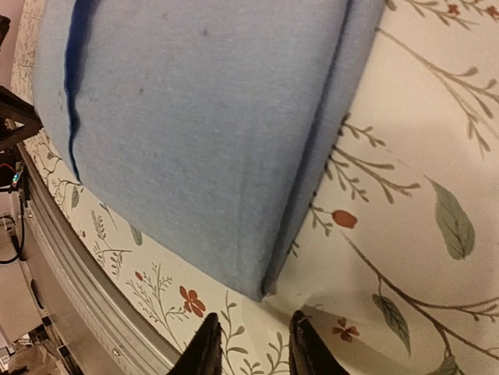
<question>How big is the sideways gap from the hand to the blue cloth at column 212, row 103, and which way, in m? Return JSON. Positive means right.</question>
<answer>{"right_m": -0.013}</answer>
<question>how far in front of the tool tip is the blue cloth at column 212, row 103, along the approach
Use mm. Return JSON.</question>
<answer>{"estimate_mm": 21}</answer>
